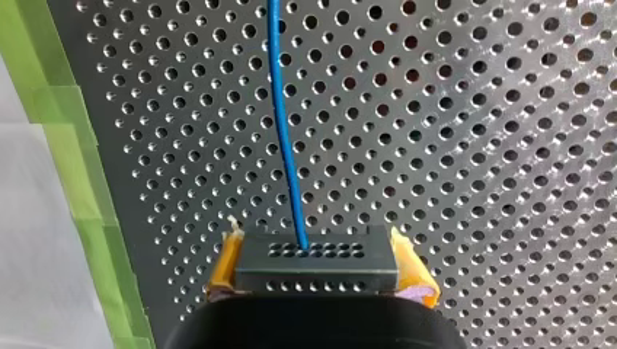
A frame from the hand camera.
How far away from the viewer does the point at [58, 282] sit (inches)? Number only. 15.9
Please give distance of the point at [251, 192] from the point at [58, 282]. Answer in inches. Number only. 8.5
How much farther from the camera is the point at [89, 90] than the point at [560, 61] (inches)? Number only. 2.0
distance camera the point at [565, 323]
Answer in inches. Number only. 13.5
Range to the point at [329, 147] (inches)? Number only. 12.3
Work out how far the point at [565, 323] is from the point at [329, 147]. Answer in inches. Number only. 9.1
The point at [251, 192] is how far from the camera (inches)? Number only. 13.1
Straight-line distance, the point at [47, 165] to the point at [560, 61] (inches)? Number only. 14.7
